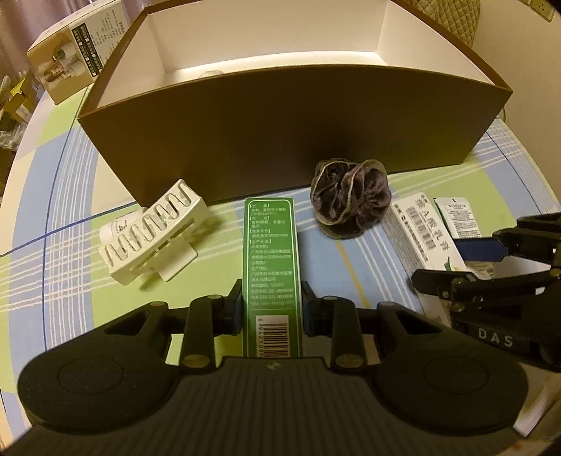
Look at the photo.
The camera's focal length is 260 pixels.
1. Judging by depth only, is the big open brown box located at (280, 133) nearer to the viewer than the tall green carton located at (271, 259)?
no
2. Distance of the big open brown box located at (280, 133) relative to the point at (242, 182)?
2.2 inches
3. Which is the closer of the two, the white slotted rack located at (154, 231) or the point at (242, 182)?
the white slotted rack located at (154, 231)
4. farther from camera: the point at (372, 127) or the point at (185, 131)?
the point at (372, 127)
